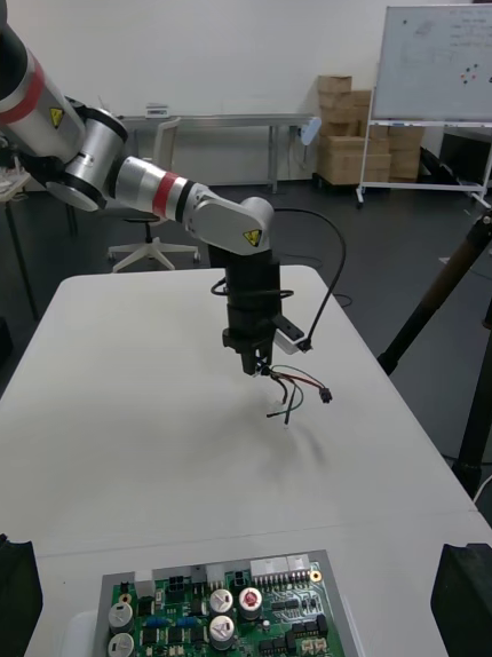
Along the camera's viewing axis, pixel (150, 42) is 418cm out.
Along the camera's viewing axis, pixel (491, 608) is 8cm out.
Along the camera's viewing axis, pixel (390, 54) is 415cm out.
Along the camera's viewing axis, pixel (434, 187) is 479cm out.
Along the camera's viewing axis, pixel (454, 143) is 482cm out.
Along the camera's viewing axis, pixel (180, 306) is 113cm out.
